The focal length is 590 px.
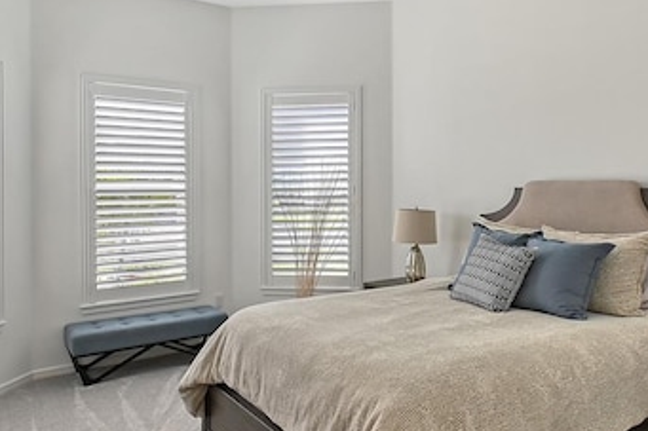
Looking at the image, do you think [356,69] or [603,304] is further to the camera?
[356,69]

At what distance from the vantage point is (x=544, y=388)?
82.8 inches

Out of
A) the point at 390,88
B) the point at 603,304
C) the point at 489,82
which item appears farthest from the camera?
the point at 390,88

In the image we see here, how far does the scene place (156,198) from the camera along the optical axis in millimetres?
5046

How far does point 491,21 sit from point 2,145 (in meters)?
3.57

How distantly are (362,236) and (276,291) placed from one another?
36.0 inches

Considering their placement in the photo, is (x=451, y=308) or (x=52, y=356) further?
(x=52, y=356)

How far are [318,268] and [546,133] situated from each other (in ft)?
7.66

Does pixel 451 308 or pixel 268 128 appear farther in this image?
pixel 268 128

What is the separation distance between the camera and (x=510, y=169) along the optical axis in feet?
13.3

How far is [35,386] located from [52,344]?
13.1 inches

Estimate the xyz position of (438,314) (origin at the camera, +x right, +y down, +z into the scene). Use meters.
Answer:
(0.55, 0.46, 2.80)

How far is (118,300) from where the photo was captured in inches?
193

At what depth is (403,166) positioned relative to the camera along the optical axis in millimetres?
5001

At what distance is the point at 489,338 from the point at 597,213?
58.2 inches

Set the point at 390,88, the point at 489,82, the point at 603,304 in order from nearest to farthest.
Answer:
the point at 603,304 → the point at 489,82 → the point at 390,88

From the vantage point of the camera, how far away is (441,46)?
14.9 ft

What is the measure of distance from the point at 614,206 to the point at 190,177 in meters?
3.43

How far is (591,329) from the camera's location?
2478mm

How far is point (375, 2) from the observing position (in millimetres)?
5096

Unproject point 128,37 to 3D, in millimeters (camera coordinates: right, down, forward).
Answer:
(-1592, -1472, 4836)

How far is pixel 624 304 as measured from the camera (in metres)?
2.76

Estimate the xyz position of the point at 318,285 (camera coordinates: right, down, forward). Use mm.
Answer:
(-37, 607, 5235)
